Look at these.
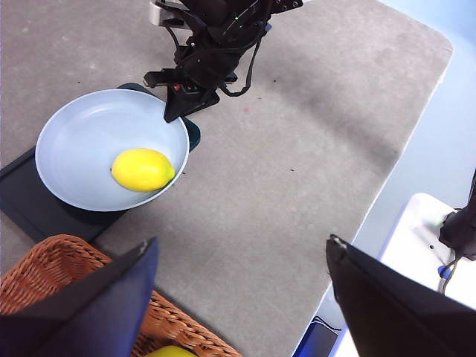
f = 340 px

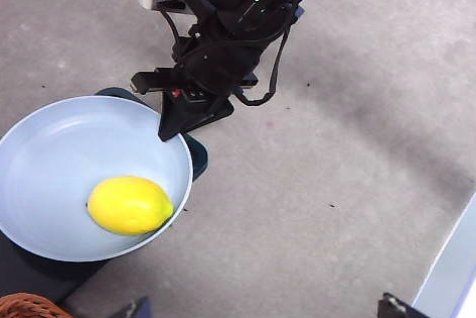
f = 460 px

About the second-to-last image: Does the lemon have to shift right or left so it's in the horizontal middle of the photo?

right

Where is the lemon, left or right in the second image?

left

